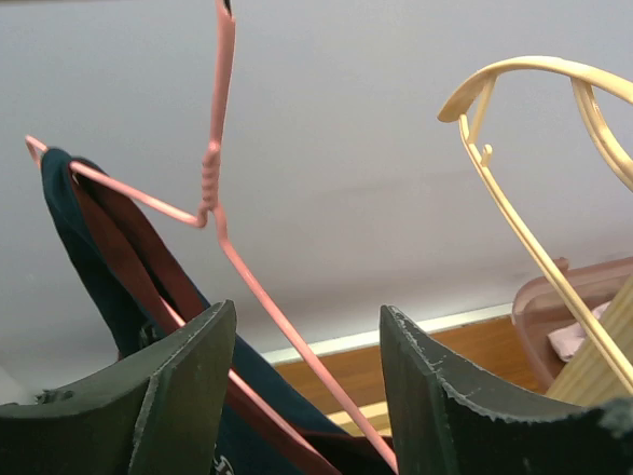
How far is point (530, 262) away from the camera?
668 millimetres

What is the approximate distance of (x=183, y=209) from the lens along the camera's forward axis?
47.6cm

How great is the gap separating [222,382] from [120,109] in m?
0.341

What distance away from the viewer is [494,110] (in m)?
0.468

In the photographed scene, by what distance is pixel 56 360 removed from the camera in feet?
1.935

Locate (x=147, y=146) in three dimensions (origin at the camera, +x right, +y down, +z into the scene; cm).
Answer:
(-16.6, -9.0, 41.8)

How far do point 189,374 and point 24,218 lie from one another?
44.1 cm

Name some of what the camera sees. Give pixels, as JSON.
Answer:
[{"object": "pink wire hanger", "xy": [220, 215]}]

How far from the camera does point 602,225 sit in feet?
2.092

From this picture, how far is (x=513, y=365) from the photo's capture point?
0.625 meters

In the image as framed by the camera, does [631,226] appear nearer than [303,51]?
No

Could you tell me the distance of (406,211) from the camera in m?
0.546

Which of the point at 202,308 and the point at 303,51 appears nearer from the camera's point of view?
the point at 202,308

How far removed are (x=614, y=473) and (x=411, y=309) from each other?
2.201 feet

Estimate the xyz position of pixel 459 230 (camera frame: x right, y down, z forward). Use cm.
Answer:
(20.3, -1.0, 58.9)

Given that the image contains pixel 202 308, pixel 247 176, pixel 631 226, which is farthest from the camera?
pixel 631 226

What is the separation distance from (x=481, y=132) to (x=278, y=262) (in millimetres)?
298

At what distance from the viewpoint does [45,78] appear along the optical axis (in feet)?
1.183
